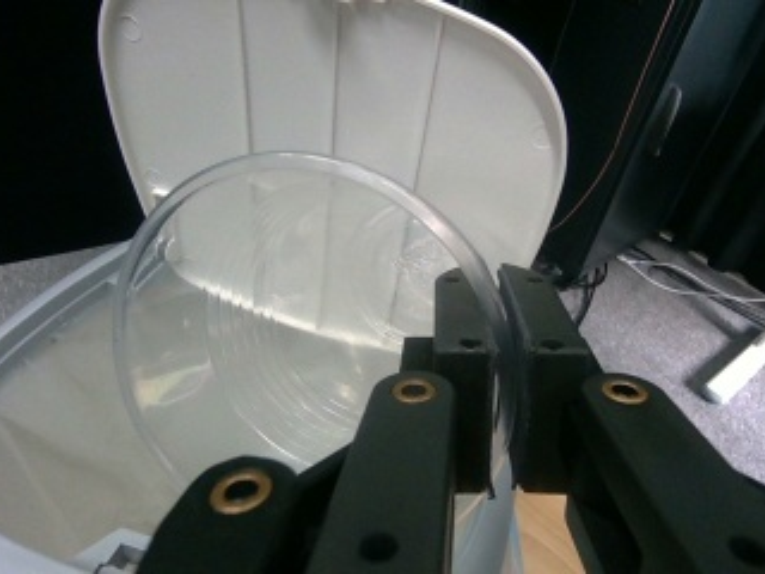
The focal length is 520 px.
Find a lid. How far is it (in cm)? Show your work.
Location: (393, 87)
Opposite edges: (106, 76), (566, 150)
Size in the image = √((566 − 106)² + (150 − 76)²) = 466 px
Real size ≈ 16.6 cm
Distance from the camera = focal length × real size / size in the image = 520 × 16.6 / 466 = 18.5 cm
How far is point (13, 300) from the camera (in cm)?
126.8
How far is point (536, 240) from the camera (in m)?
0.19
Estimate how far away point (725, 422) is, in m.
1.43
